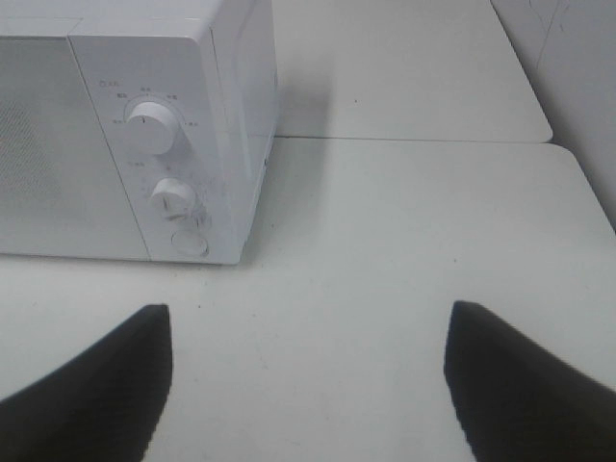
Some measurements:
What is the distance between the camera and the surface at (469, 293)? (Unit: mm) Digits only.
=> 470
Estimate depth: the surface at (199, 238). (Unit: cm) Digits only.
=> 46.5
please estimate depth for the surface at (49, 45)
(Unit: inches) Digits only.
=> 13.4
